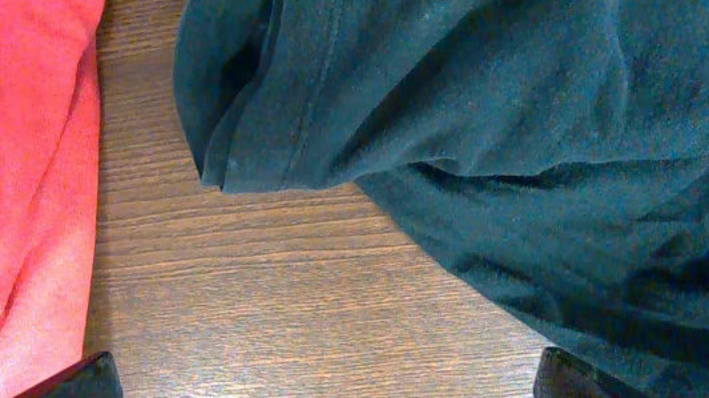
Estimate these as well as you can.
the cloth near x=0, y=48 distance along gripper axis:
12.7 cm
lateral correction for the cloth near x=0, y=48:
left
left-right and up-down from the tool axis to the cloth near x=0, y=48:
14.2 cm to the left / 5.8 cm up
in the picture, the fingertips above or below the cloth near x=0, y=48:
below
